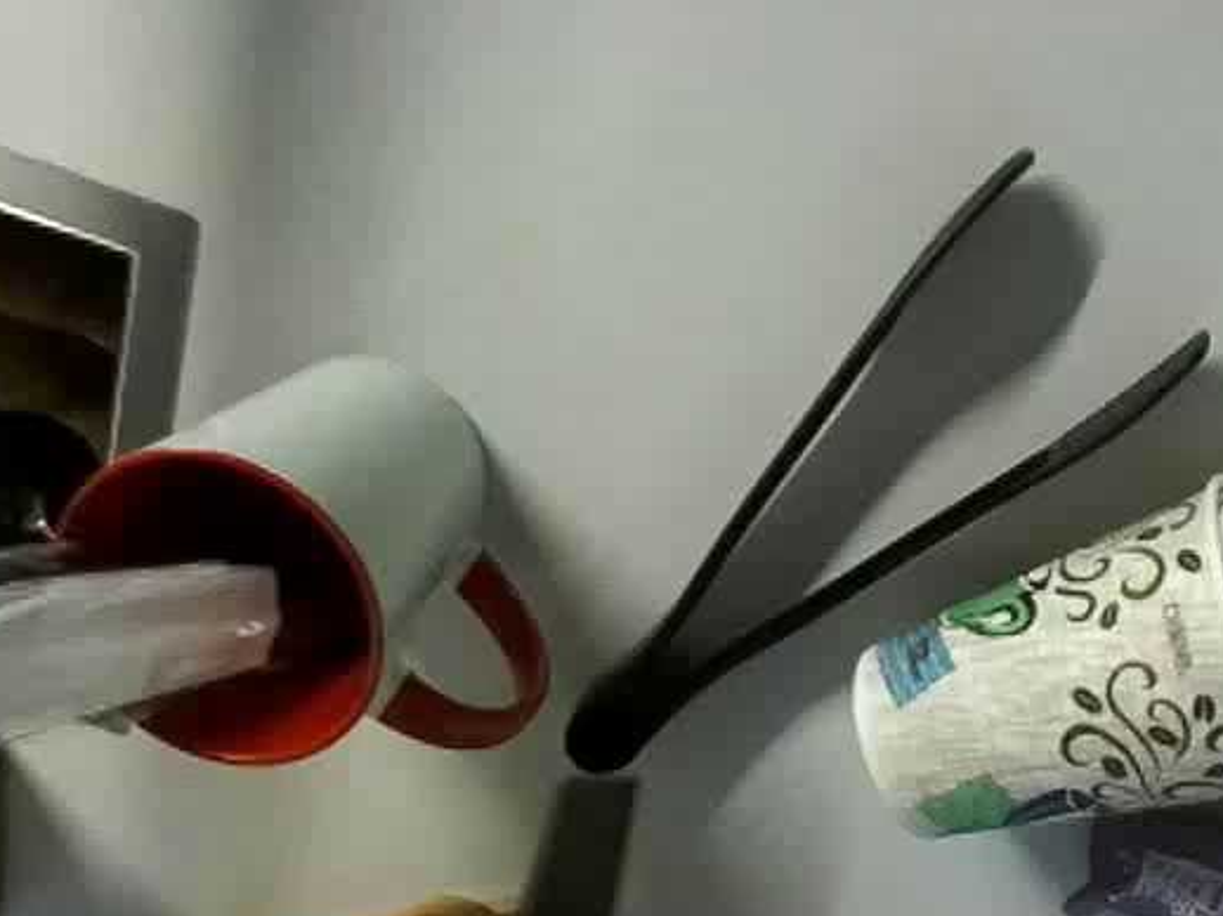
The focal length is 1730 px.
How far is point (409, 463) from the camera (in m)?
0.48
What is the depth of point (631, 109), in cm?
47.7
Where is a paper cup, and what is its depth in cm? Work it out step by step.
Location: (1084, 695)
Edge pixels: (1032, 570), (1148, 808)
Size in pixels = sqrt((1148 - 1032)^2 + (808 - 570)^2) = 265 px
Physical size: about 7.2 cm
Depth = focal length * physical size / size in pixels = 1730 * 7.2 / 265 = 47.0 cm
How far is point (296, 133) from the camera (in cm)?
49.6
